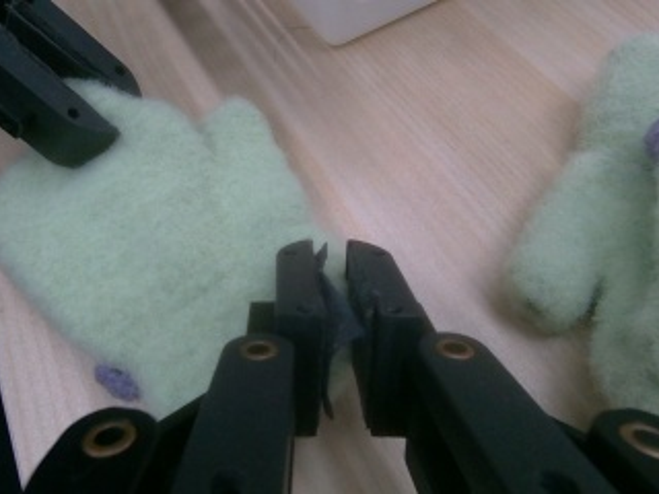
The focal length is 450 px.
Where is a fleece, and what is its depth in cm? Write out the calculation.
Pixel: (134, 239)
Edge pixels: (62, 330), (249, 103)
Size in the image = sqrt((249 - 62)^2 + (330 - 103)^2) = 294 px
Real size: about 7.5 cm
Depth = focal length * real size / size in the image = 450 * 7.5 / 294 = 11.5 cm
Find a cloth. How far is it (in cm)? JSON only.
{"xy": [616, 262], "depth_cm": 10.4}
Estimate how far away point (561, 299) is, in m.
0.102
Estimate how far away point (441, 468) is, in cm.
6.2
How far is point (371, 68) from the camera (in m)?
0.156
